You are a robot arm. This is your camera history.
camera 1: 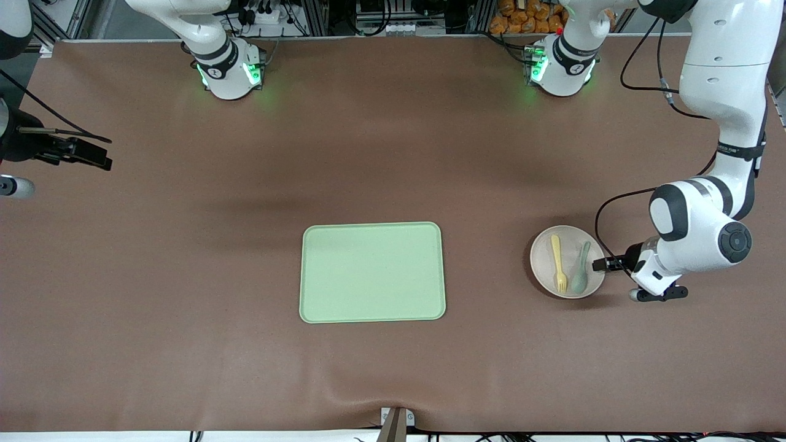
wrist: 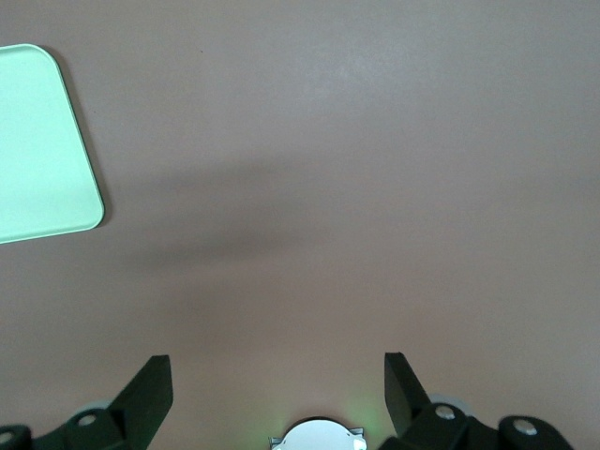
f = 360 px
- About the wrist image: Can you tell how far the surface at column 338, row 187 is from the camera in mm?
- 561 mm
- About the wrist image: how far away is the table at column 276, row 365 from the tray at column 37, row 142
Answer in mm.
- 522 mm
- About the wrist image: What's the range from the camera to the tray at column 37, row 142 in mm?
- 526 mm
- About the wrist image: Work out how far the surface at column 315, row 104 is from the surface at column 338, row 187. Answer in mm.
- 127 mm
